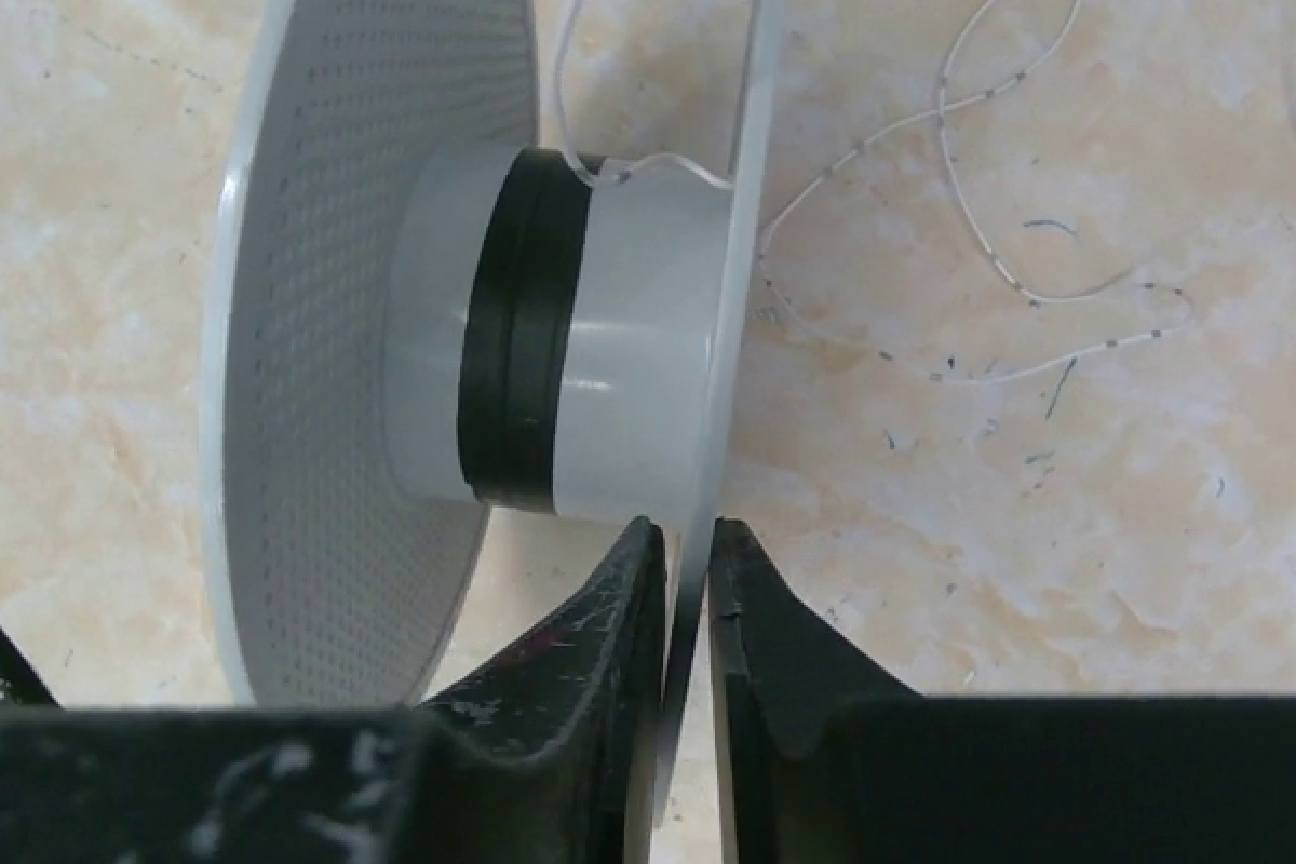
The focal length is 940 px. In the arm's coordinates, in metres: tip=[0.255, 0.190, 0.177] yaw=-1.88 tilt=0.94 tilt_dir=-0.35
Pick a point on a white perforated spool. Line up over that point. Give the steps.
White perforated spool: at (394, 65)
Spot straight below the gripper: (670, 503)
Gap right in the image ≈ -0.051 m
Gap up in the image ≈ 0.080 m
Image right, in the arm's axes = (cos(yaw), sin(yaw)) = (cos(-1.88), sin(-1.88)) = (-0.304, -0.953)
Image up, in the arm's axes = (-sin(yaw), cos(yaw)) = (0.953, -0.304)
Move = gap right * image right + gap up * image up = -0.051 * (-0.304, -0.953) + 0.080 * (0.953, -0.304) = (0.092, 0.024) m
Goal = tip + move = (0.255, 0.190) + (0.092, 0.024) = (0.347, 0.214) m
Length of the move = sqrt(0.092^2 + 0.024^2) = 0.095 m
Lined up to begin with (within 0.02 m)? 0.095 >= 0.02, so no
